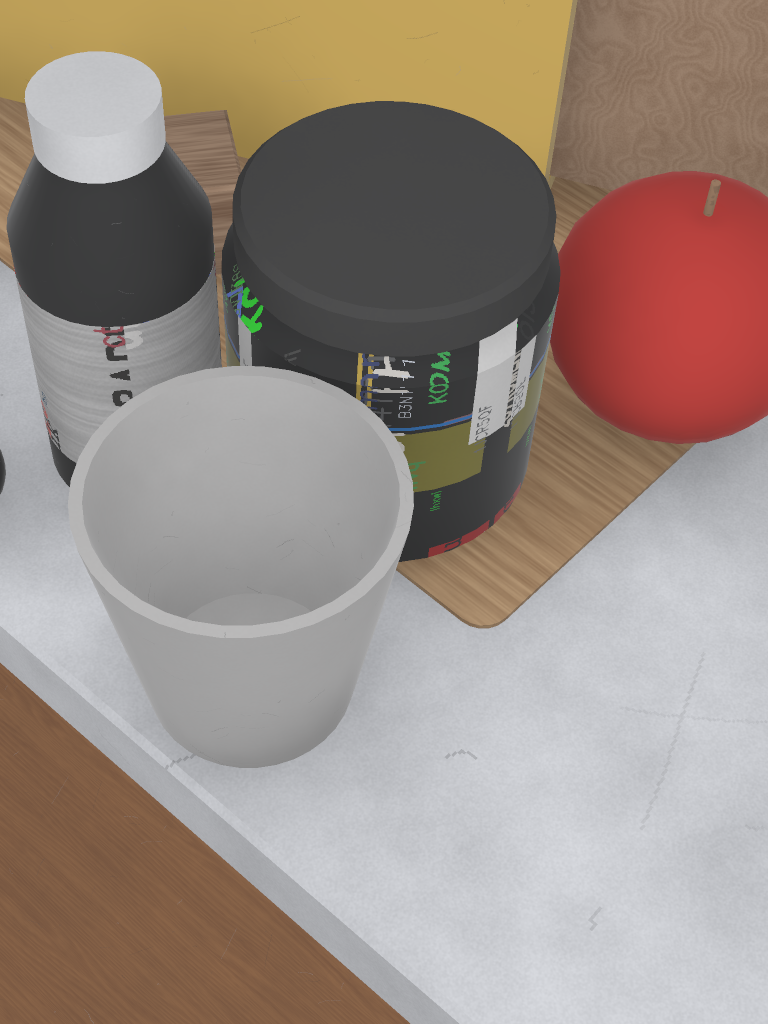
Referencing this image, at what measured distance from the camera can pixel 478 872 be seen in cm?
36.8

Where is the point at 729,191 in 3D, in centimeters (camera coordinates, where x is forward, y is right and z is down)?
(41.3, 9.1, -8.5)

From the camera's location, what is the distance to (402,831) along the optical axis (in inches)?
14.72

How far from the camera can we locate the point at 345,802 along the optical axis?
0.378 metres

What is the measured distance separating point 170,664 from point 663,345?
6.07 inches

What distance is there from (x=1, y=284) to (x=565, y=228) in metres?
0.179

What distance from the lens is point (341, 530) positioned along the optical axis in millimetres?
379

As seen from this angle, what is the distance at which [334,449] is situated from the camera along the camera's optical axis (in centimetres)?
36.5

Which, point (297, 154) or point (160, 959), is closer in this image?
point (297, 154)

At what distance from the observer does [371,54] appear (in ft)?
1.539

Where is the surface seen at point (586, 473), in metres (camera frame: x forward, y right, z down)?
(0.441, 0.057, -0.011)

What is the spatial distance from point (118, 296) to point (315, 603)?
9.5 centimetres

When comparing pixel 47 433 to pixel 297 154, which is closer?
pixel 297 154

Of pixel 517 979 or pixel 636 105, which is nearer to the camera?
pixel 517 979

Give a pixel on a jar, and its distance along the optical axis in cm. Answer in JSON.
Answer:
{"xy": [404, 292], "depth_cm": 34.8}

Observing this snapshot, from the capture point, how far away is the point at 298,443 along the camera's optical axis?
37.0 cm

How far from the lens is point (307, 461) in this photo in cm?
37.3

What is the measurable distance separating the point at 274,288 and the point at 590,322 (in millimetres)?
97
